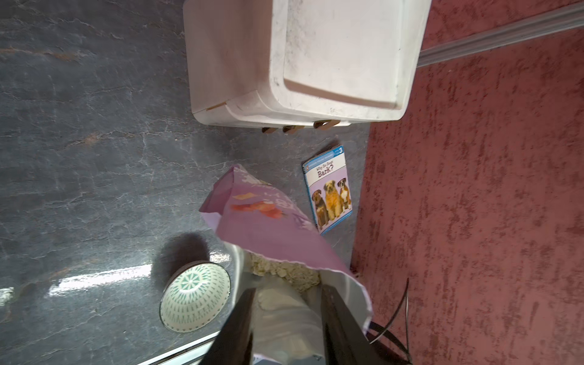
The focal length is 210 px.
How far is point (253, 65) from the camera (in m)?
0.191
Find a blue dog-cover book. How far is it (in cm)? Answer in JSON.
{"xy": [325, 168], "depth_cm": 59.4}
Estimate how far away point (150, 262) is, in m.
0.358
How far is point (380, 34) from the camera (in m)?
0.288
